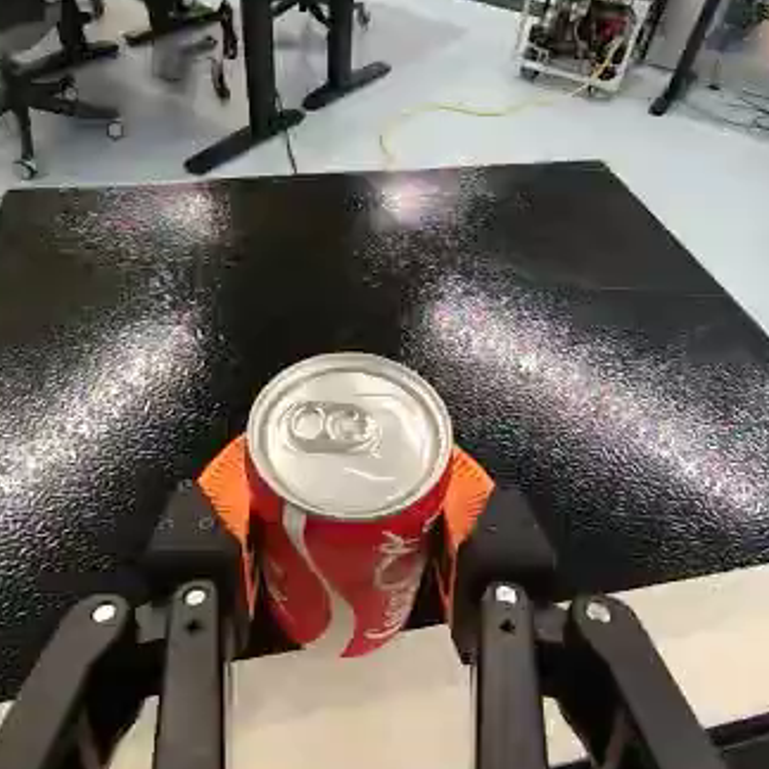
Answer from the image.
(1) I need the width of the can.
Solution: 5.0 cm.
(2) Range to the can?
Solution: 15.4 cm.
